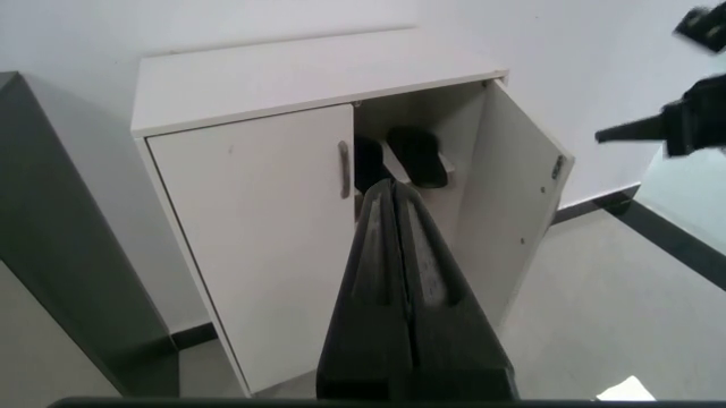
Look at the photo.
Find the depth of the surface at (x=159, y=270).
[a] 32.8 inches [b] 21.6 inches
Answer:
a
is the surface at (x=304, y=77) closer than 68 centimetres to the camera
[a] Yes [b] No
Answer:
a
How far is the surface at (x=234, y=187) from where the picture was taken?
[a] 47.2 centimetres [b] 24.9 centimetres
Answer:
a
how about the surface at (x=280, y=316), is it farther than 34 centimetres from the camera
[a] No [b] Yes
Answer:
b
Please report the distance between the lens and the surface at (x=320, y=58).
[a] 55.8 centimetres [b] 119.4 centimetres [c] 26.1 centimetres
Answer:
a
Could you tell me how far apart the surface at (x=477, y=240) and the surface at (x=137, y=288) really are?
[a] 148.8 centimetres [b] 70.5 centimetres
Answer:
b
